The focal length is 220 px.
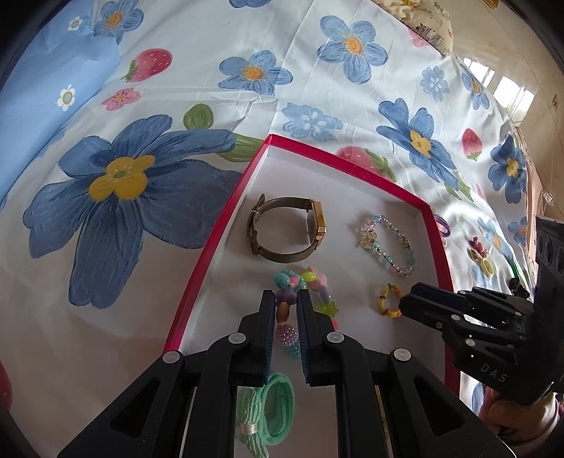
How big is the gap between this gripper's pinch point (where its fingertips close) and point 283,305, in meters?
0.008

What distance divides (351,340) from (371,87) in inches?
20.77

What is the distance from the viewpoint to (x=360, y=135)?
0.357 meters

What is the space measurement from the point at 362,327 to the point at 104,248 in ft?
0.733

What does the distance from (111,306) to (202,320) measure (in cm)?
7.5

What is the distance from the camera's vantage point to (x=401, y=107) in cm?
41.6

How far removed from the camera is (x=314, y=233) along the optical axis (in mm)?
163

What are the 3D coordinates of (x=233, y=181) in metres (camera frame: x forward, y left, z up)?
(0.201, 0.050, 0.058)

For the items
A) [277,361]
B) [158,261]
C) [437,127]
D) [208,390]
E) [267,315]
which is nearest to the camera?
[208,390]

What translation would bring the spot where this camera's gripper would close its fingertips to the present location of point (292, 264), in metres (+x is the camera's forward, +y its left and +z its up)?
(0.030, -0.005, 0.018)

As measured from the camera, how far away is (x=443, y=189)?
0.357 metres

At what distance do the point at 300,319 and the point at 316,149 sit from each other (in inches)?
7.19

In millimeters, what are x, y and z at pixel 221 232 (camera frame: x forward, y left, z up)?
(137, 42, 6)

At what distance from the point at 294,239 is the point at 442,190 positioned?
14.70 inches

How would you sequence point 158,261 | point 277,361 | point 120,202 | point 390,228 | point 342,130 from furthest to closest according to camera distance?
point 342,130 → point 390,228 → point 120,202 → point 158,261 → point 277,361

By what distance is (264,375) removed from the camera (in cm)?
6.7

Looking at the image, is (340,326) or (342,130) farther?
(342,130)

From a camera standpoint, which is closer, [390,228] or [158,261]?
[158,261]

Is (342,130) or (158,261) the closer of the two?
(158,261)

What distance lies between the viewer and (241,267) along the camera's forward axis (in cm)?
14.7

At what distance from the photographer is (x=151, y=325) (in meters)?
0.114

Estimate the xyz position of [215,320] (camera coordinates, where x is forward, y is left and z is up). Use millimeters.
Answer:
(123, 43, -49)

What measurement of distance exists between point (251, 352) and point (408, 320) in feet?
0.497

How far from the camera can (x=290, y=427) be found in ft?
0.302

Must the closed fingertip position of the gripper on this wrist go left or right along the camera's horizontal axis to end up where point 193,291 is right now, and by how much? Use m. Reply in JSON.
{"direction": "left", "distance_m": 0.050}

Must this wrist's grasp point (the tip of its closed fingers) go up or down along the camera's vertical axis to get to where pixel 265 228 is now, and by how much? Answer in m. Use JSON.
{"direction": "up", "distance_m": 0.045}

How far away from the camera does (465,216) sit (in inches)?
13.14
